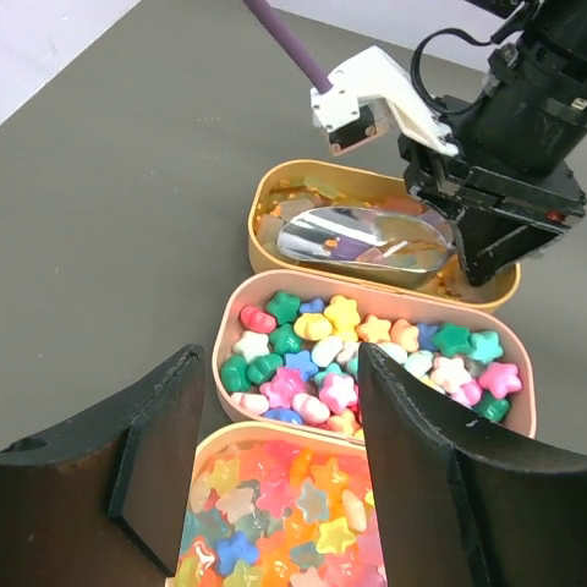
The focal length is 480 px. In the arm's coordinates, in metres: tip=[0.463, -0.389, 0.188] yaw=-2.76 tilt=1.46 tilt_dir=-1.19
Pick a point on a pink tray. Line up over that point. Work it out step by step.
Pink tray: pixel (385, 305)
Going straight down, the gripper lands at: (270, 469)
Gap right in the image ≈ 0.074 m
Gap up in the image ≈ 0.104 m
Image right, in the arm's axes = (cos(yaw), sin(yaw)) = (cos(-2.76), sin(-2.76)) = (-0.928, -0.372)
Image up, in the arm's axes = (-sin(yaw), cos(yaw)) = (0.372, -0.928)
Move = gap right · image right + gap up · image up = 0.074 · (-0.928, -0.372) + 0.104 · (0.372, -0.928) = (-0.030, -0.124) m
Target = tip + move = (0.463, -0.389) + (-0.030, -0.124) = (0.433, -0.513) m
Length of the move = √((-0.030)² + (-0.124)²) = 0.128 m
Lined up already (within 0.02 m)? 0.128 ≥ 0.02, so no
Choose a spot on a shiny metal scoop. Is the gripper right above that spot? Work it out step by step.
Shiny metal scoop: pixel (396, 250)
Going straight down, the gripper lands at: (270, 469)
Gap right in the image ≈ 0.085 m
Gap up in the image ≈ 0.146 m
Image right, in the arm's axes = (cos(yaw), sin(yaw)) = (cos(-2.76), sin(-2.76)) = (-0.928, -0.372)
Image up, in the arm's axes = (-sin(yaw), cos(yaw)) = (0.372, -0.928)
Move = gap right · image right + gap up · image up = 0.085 · (-0.928, -0.372) + 0.146 · (0.372, -0.928) = (-0.025, -0.167) m
Target = tip + move = (0.463, -0.389) + (-0.025, -0.167) = (0.438, -0.556) m
Length of the move = √((-0.025)² + (-0.167)²) = 0.169 m
Lined up (within 0.02 m)? 0.169 ≥ 0.02, so no
